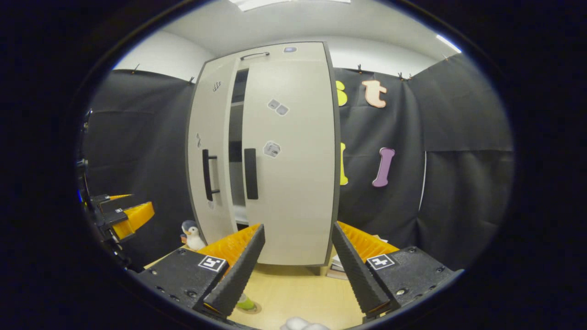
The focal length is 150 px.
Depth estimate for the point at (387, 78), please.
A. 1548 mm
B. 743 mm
B
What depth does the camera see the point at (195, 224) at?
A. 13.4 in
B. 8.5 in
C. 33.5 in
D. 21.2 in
D
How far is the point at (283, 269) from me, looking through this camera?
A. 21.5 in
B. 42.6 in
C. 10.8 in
A
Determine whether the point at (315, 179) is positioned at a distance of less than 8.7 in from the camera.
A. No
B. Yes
A
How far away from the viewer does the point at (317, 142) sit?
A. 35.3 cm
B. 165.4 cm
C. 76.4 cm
A
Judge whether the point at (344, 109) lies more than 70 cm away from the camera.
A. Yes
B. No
A
